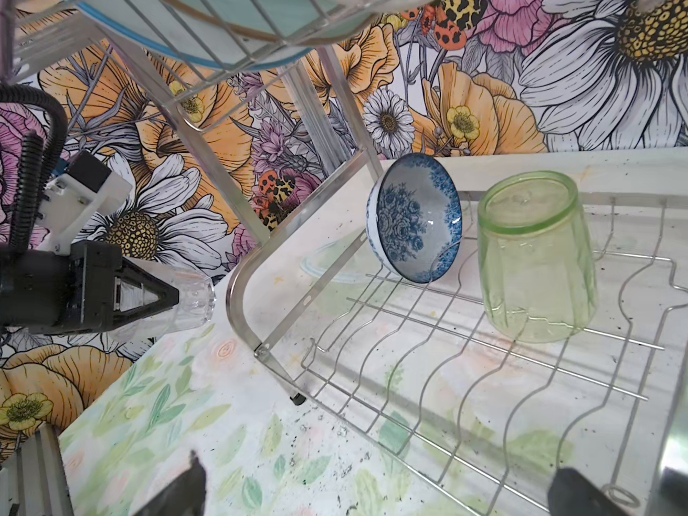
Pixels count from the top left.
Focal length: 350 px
> Measuring the gap starting at the translucent green plastic tumbler and ending at the gripper, which direction would the ruler point, from the camera's view, left or right?
Options: right | left
left
> Drag the translucent green plastic tumbler horizontally toward the nearest side edge of the frame. Which of its sides is at the back, left or right?
Options: right | left
left
